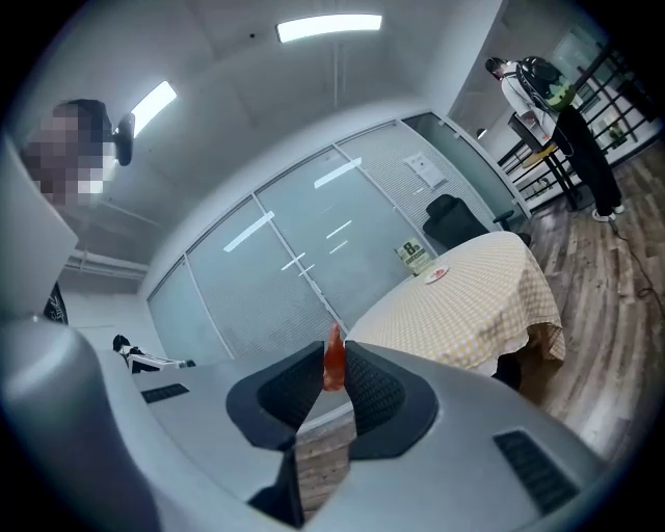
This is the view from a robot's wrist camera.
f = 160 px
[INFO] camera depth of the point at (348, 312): 1.31 meters
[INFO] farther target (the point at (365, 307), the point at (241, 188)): the point at (241, 188)
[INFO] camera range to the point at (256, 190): 1.50 meters
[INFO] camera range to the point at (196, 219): 1.49 meters
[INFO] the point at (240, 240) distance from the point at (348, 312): 1.26 meters
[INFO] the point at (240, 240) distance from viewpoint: 1.44 meters
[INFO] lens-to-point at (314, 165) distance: 1.55 meters
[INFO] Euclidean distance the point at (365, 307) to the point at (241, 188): 1.81 meters
